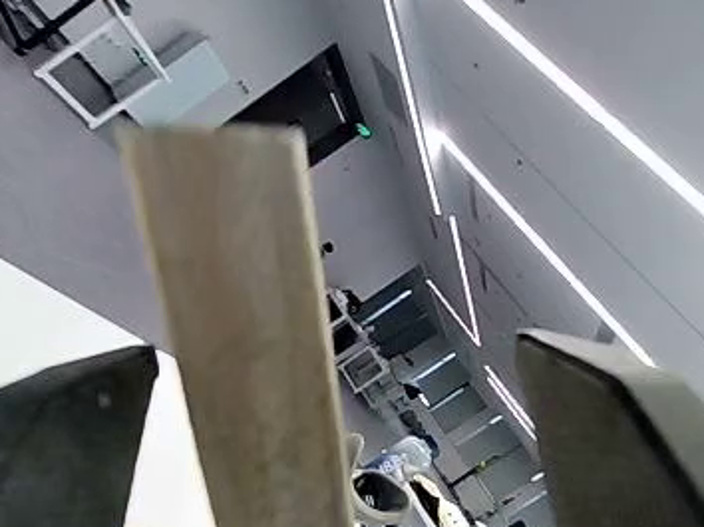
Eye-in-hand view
Estimate the camera's range to point column 565, row 394. I need it in m.

About 0.081m

Estimate the camera's range to point column 233, row 287. I need it in m.

About 0.081m

Estimate the camera's range to point column 199, row 434. I need it in m.

About 0.087m

Estimate the camera's range to point column 44, row 518. I need it in m.

About 0.062m

Estimate the camera's range to point column 341, row 494. I need it in m.

About 0.095m

Estimate the camera's range to point column 295, row 341. I need it in m.

About 0.084m

Camera distance of point column 579, row 380 (m)?

About 0.077m

